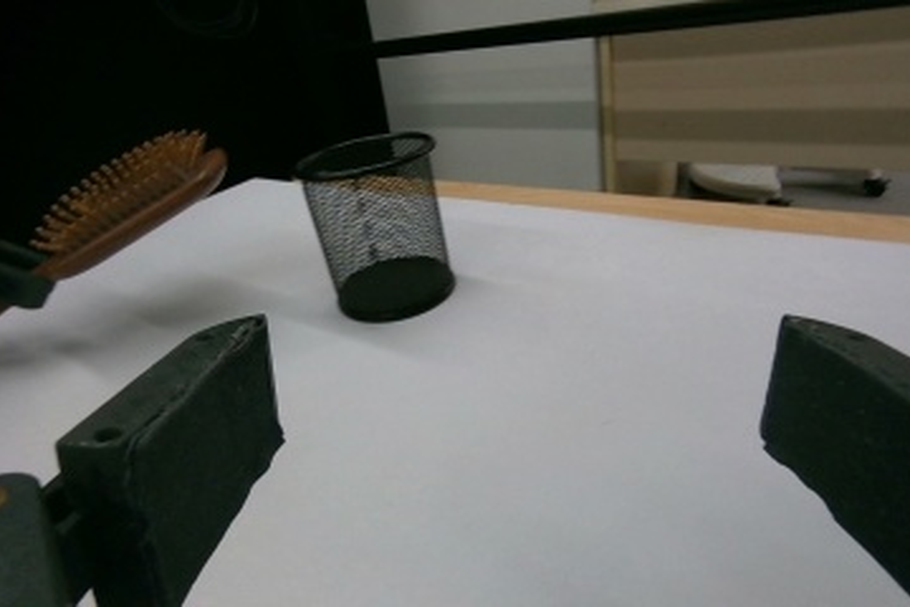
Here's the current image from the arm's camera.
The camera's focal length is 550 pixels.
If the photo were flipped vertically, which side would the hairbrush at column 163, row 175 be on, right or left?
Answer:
Left
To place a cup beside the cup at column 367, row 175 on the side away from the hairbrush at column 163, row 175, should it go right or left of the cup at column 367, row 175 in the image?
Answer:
Right
